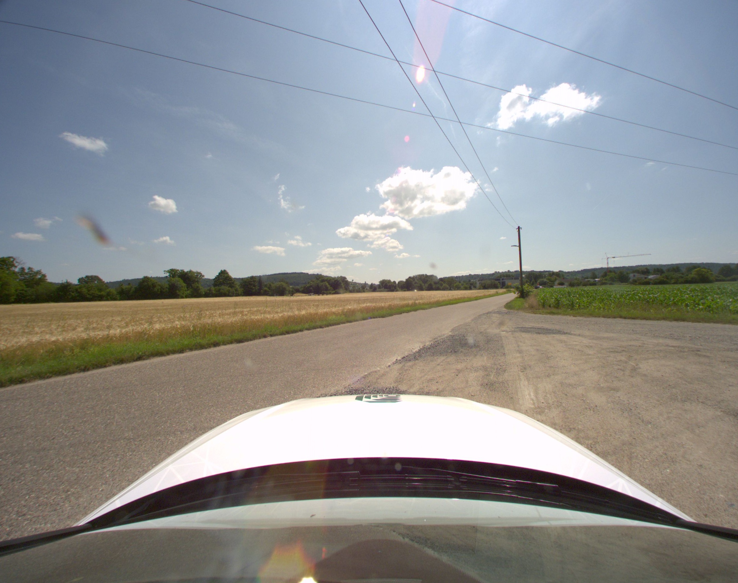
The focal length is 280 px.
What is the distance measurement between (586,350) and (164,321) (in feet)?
41.0

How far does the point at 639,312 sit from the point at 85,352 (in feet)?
60.0

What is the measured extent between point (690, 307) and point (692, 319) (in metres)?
2.44

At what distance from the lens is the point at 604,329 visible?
359 inches

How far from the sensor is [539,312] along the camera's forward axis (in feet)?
48.2

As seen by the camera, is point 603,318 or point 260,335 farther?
point 603,318

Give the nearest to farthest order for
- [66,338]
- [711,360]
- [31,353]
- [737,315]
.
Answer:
[711,360]
[31,353]
[66,338]
[737,315]

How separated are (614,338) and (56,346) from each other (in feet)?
45.3

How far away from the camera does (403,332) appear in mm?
9521

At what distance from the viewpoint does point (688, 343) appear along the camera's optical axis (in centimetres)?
673

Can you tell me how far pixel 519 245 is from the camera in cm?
3167

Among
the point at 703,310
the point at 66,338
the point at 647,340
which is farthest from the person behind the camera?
the point at 703,310

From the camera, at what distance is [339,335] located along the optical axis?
8862mm

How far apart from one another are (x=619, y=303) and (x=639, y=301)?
756mm

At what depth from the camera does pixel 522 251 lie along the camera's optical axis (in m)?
31.5

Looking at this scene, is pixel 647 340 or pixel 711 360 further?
pixel 647 340

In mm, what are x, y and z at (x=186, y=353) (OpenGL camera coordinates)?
(-4537, -1512, -6684)

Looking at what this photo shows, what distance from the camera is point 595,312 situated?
12437mm

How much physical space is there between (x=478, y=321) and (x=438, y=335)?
155 inches

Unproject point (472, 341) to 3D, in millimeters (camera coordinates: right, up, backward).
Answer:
(2648, -1382, -7467)

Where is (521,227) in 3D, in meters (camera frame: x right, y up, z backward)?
(16.81, 7.02, -31.53)

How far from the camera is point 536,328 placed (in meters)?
9.64

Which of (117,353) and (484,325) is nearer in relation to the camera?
(117,353)
